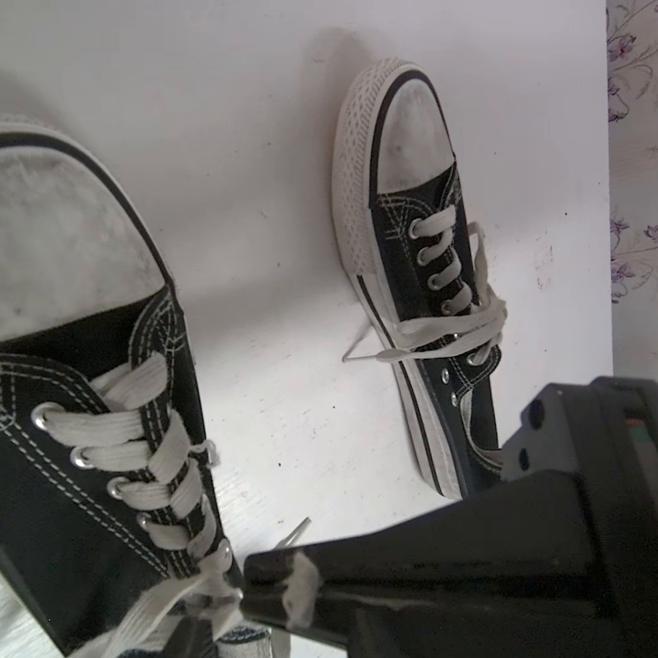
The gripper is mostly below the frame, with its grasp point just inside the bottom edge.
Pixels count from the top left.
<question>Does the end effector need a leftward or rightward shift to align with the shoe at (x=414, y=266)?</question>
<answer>right</answer>
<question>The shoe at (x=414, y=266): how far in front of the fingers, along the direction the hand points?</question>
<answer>approx. 0.177 meters</answer>
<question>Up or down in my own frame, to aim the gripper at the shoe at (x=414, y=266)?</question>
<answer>up</answer>
